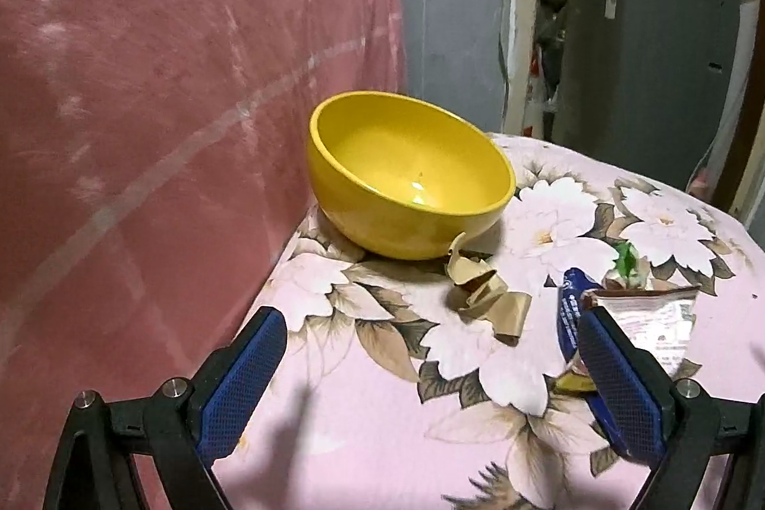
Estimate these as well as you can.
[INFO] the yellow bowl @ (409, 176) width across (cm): 11.6
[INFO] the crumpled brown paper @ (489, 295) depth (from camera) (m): 0.193
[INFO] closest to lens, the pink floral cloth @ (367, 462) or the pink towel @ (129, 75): pink towel
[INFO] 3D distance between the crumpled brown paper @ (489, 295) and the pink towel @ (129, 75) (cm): 19.7
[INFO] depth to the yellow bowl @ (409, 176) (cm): 29.5
